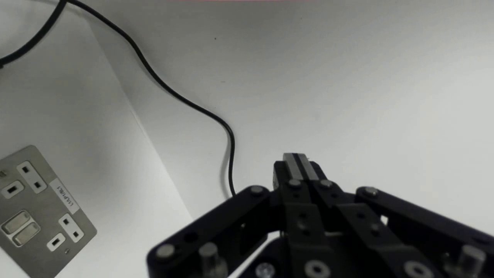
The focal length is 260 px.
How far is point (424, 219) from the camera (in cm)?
10.1
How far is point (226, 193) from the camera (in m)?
0.493
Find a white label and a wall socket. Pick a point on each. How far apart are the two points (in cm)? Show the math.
White label: pixel (62, 193), depth ≈ 33.9 cm
Wall socket: pixel (47, 228), depth ≈ 31.8 cm
Gap across the image ≈ 3.8 cm
Depth gap = 33.9 − 31.8 = 2.1 cm
Distance = √(gap across the image² + depth gap²) = √(3.8² + 2.1²) = 4.3 cm
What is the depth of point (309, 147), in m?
0.396
